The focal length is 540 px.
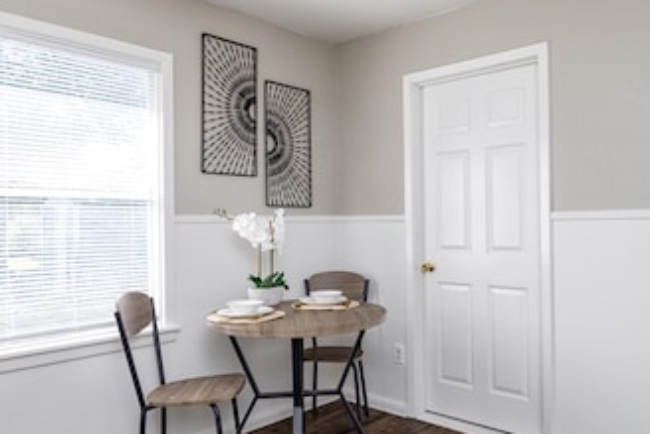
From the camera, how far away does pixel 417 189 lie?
3280mm

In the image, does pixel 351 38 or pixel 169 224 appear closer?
pixel 169 224

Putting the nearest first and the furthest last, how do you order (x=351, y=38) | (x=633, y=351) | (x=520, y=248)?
(x=633, y=351), (x=520, y=248), (x=351, y=38)

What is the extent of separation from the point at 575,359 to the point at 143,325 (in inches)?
81.9

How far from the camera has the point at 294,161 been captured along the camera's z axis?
349 centimetres

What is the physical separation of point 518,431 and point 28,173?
8.83 ft

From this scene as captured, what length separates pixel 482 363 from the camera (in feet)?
9.86

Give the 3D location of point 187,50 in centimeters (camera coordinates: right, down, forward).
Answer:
(-71, -88, 299)

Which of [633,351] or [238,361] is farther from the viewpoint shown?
[238,361]

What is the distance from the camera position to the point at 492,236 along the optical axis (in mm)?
2950

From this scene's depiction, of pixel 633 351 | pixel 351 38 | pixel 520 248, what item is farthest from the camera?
pixel 351 38

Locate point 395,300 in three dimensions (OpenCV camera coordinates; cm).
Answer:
(46, 53, 339)

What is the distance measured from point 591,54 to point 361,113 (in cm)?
153

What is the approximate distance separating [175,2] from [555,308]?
8.23ft

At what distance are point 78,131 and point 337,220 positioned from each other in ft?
5.55

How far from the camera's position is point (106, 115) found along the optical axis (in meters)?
2.73

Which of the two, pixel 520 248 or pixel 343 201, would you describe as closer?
pixel 520 248

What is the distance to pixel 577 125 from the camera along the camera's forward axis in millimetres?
2510

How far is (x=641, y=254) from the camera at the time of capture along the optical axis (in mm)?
2306

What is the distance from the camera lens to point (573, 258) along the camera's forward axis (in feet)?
8.31

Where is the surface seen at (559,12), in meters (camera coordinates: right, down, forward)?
(1.17, -1.01, 2.58)

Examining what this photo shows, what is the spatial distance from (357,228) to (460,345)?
40.3 inches

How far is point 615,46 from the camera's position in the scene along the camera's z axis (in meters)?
2.38
